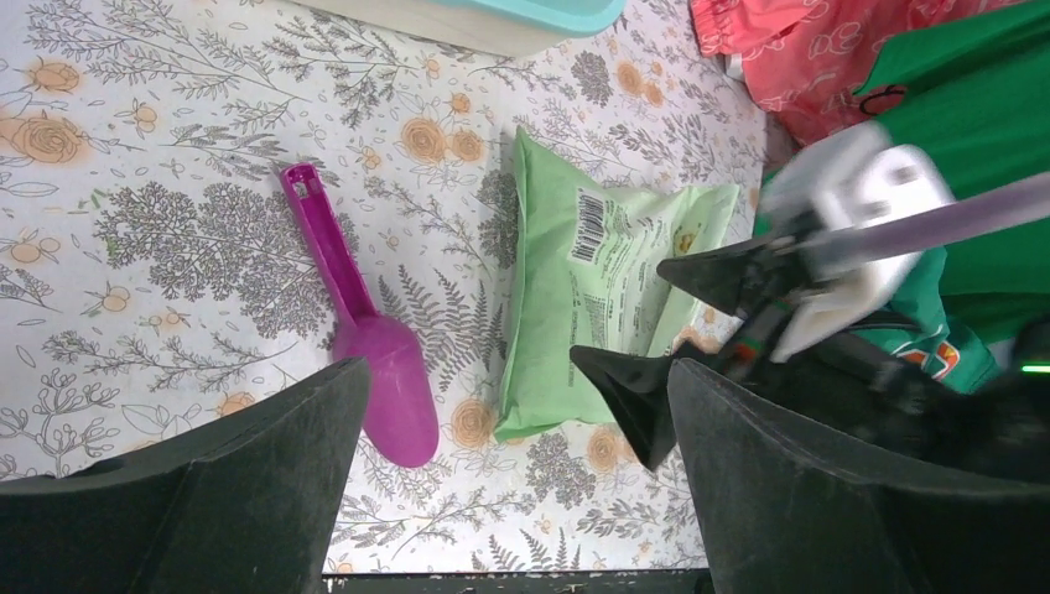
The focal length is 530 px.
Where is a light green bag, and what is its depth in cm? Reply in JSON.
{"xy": [599, 234], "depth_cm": 46.6}
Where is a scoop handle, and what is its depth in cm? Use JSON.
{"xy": [300, 180], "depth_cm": 36.7}
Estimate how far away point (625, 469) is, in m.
0.524
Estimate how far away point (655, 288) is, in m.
0.532
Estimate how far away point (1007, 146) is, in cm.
58.2
